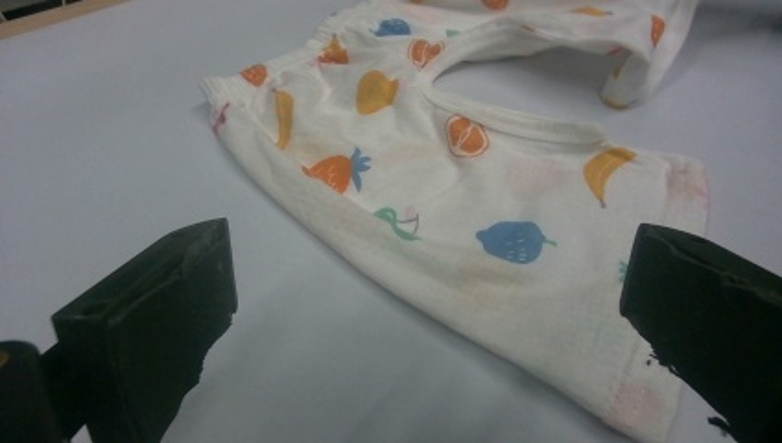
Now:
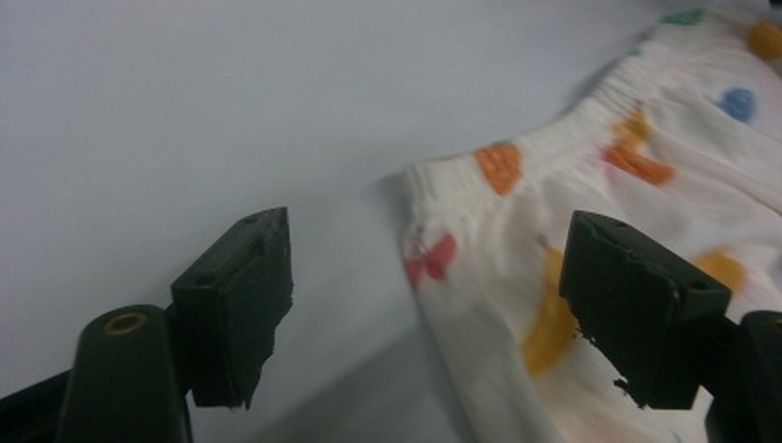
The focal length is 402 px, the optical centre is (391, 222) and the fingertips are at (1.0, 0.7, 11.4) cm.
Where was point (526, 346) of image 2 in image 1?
[279, 140]
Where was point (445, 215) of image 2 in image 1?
[227, 98]
